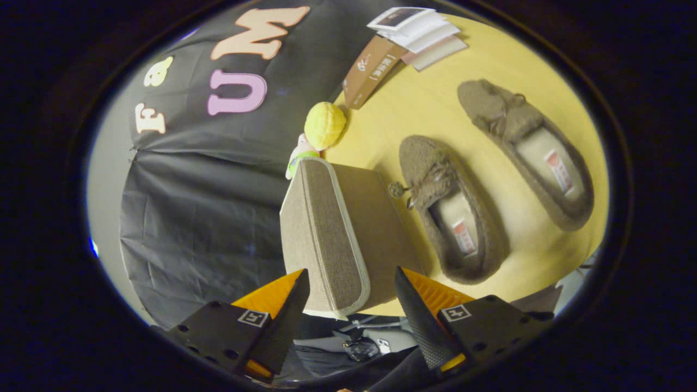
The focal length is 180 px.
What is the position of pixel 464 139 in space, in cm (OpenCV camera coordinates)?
(16.6, -10.8, 21.2)

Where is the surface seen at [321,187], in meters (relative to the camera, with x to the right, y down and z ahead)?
(-0.043, -0.024, 0.243)

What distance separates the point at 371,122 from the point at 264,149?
2.798ft

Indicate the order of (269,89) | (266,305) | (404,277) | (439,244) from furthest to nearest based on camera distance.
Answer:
1. (269,89)
2. (439,244)
3. (404,277)
4. (266,305)

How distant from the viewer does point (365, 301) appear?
15.9 centimetres

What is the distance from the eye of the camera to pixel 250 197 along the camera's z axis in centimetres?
101.4

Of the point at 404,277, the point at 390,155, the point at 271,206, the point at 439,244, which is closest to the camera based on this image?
the point at 404,277

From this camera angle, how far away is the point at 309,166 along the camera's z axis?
25.8cm

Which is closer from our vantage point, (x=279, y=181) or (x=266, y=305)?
(x=266, y=305)

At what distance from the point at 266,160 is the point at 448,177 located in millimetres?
1187

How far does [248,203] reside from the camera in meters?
0.989

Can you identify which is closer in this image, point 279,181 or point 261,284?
point 261,284

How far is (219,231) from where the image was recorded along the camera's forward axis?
803 mm

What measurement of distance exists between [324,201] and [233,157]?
3.648 ft

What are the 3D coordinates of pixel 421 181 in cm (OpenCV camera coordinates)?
(7.4, -2.7, 18.3)

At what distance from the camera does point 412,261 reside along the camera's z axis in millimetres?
248

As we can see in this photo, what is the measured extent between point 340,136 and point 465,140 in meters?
0.427

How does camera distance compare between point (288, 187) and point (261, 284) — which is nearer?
point (261, 284)

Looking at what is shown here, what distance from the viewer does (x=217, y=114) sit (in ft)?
2.106

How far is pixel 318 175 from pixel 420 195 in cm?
14.8

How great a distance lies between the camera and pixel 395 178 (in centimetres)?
33.3

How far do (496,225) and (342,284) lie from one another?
7.84 inches

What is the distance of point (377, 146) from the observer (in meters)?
0.389
